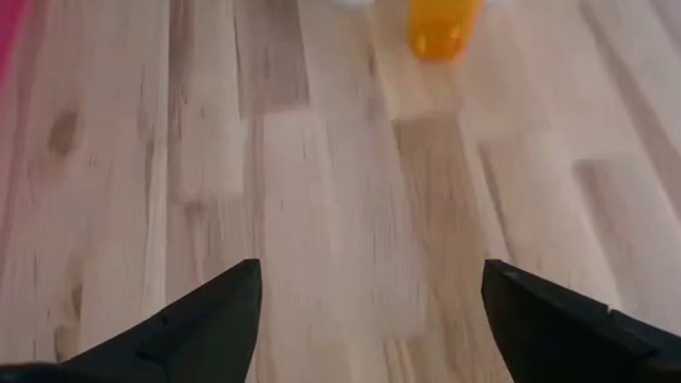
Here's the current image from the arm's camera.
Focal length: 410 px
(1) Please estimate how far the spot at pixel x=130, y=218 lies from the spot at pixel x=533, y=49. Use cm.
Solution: 25.9 centimetres
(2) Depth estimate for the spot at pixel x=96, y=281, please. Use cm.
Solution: 21.0 centimetres
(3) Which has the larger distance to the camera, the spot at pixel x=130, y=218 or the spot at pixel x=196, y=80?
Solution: the spot at pixel x=196, y=80
